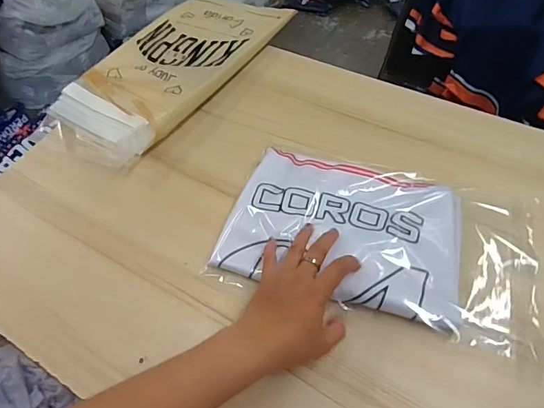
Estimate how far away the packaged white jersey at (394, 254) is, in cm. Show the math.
Edges: (237, 197), (536, 288)
Physical span: about 37.3 cm
Apparent span = sqrt((536 - 237)^2 + (288 - 197)^2) = 313 px
Focal length: about 420 px
Distance = focal length * physical span / apparent span = 420 * 37.3 / 313 = 50.1 cm
